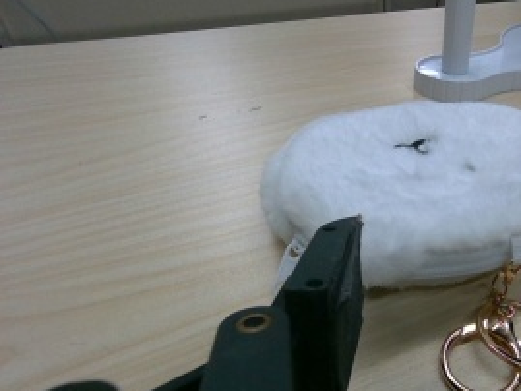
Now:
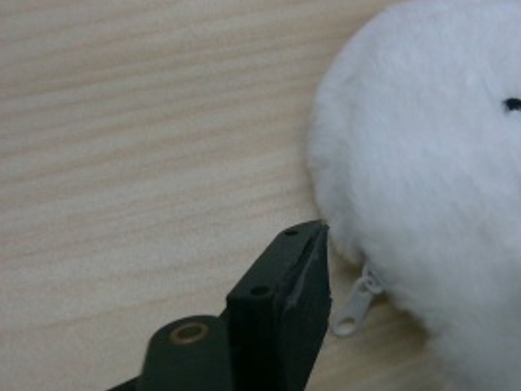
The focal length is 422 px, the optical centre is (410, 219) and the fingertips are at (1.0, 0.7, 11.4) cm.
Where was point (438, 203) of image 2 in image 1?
[343, 186]
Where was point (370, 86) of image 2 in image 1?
[296, 144]
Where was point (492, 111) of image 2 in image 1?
[381, 146]
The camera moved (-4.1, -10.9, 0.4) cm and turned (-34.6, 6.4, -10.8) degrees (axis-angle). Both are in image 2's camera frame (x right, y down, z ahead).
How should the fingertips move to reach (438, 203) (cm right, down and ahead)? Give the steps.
Match in image 1: (343, 186)
Lens distortion: small
Corrected for the turn = (343, 186) rotated by (34.6, -6.4, 10.8) degrees = (304, -152)
Disparity in y = -152 − 203 = -355 px
Pixels from centre = -152 − 219 = -371 px
Depth = (focal length × move down − pixels from centre × move ahead) ÷ disparity = (422 × (-10.9) − (-371) × 0.4) ÷ (-355) = (-4599.8 − (-148.4)) ÷ (-355) = -4451.4 ÷ (-355) = 12.5 cm
Right of the camera = (x − centre x) × depth ÷ focal length = (438 − 410) × 12.5 ÷ 422 = 0.8 cm
Down from the camera = (y − centre y) × depth ÷ focal length = (203 − 219) × 12.5 ÷ 422 = -0.5 cm
Offset = (right, down, depth) − fingertips = (0.8, -0.5, 12.5) − (1.0, 0.7, 11.4) = (-0.2, -1.2, 1.1) cm
Between the fingers? maybe
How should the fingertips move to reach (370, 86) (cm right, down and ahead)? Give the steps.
Match in image 1: (296, 144)
Lens distortion: small
Corrected for the turn = (296, 144) rotated by (34.6, -6.4, 10.8) degrees = (238, -252)
Disparity in y = -252 − 86 = -338 px
Pixels from centre = -252 − 219 = -471 px
Depth = (focal length × move down − pixels from centre × move ahead) ÷ disparity = (422 × (-10.9) − (-471) × 0.4) ÷ (-338) = (-4599.8 − (-188.4)) ÷ (-338) = -4411.4 ÷ (-338) = 13.1 cm
Right of the camera = (x − centre x) × depth ÷ focal length = (370 − 410) × 13.1 ÷ 422 = -1.2 cm
Down from the camera = (y − centre y) × depth ÷ focal length = (86 − 219) × 13.1 ÷ 422 = -4.1 cm
Offset = (right, down, depth) − fingertips = (-1.2, -4.1, 13.1) − (1.0, 0.7, 11.4) = (-2.2, -4.8, 1.7) cm
Between the fingers? no
